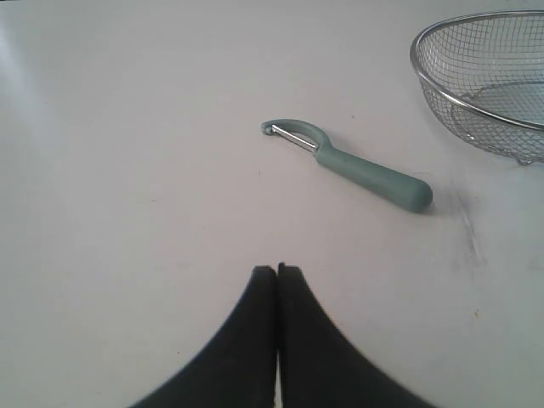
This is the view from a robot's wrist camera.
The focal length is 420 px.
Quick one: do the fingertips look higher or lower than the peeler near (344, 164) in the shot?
Lower
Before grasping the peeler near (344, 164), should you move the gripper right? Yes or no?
Yes
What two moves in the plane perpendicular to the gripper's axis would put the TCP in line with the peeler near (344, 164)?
2.3 inches right and 1.2 inches down
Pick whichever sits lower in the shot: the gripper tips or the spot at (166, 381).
The spot at (166, 381)
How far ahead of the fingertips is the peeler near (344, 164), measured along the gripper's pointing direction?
8.6 inches
